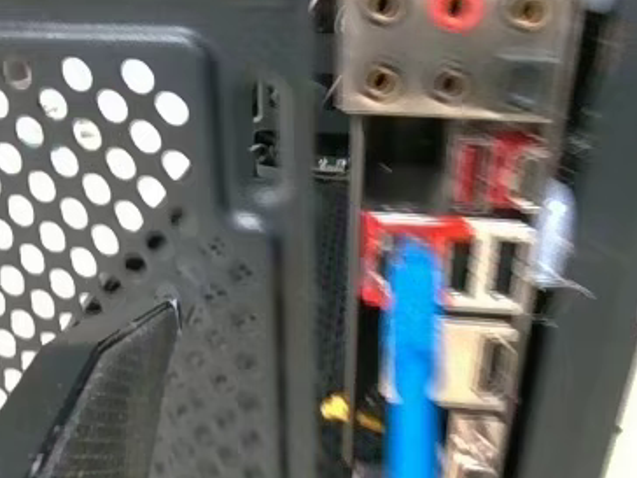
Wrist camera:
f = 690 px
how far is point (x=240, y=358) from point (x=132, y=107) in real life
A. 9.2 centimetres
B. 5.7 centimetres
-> B.
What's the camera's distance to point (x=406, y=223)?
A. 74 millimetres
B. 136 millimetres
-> B.
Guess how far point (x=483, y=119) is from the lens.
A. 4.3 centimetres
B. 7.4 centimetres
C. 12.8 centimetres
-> C.
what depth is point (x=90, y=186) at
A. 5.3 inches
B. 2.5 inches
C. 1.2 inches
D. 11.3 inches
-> A.
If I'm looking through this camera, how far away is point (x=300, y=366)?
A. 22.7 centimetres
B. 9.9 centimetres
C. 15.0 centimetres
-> C.
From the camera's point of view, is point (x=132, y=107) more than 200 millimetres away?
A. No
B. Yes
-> A.
